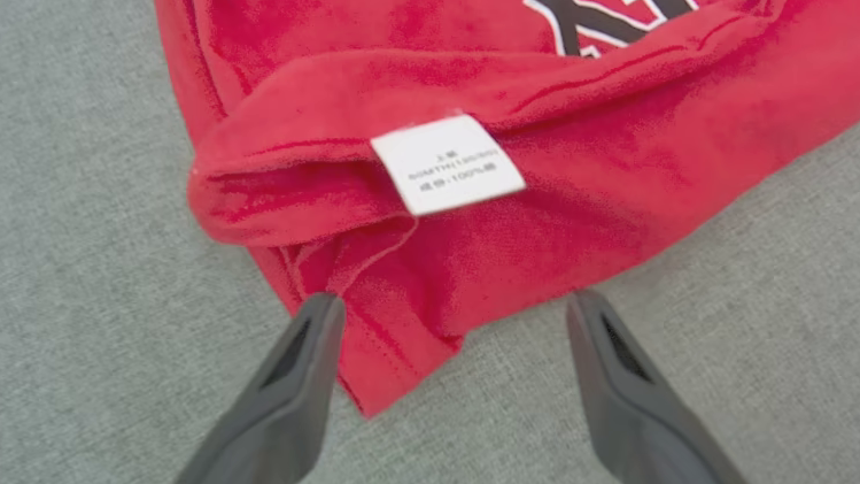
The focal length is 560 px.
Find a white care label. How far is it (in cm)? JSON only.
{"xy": [450, 167], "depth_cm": 13.0}
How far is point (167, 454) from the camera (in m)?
0.15
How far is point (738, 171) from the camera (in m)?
0.19
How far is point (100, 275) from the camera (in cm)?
16.1
